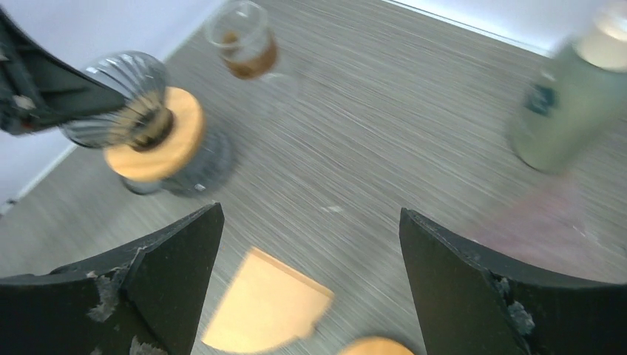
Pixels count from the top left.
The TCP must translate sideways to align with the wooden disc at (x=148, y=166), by 0.176 meters left.
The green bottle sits 0.260 meters from the gripper's fingertips.
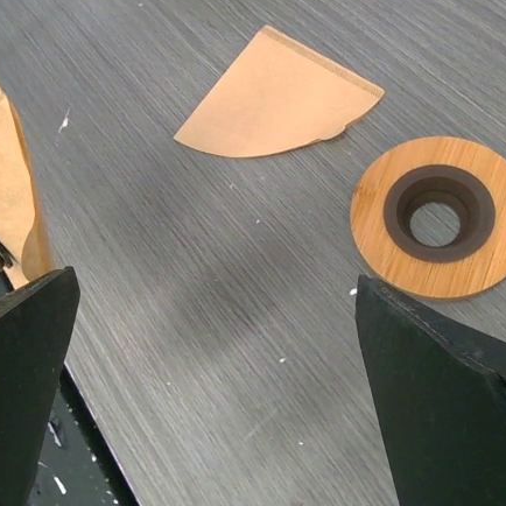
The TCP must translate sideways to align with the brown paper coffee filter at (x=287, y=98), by 0.050 meters right.
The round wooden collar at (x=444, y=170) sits 0.208 meters from the gripper's fingertips.
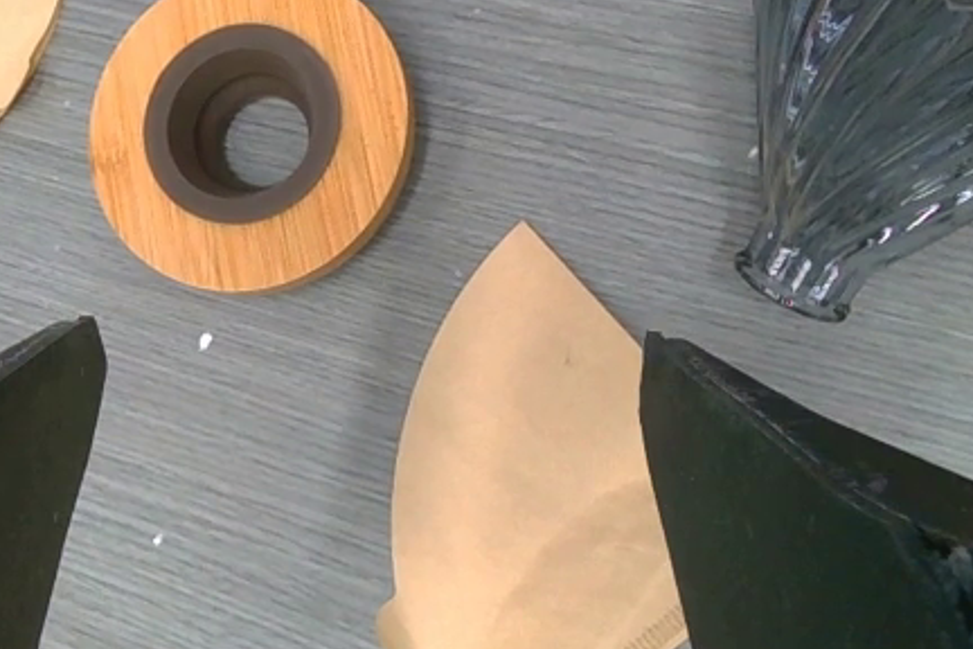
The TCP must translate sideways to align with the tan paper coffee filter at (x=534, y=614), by 0.045 meters right.
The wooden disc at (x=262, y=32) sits 0.165 meters from the gripper's fingertips.
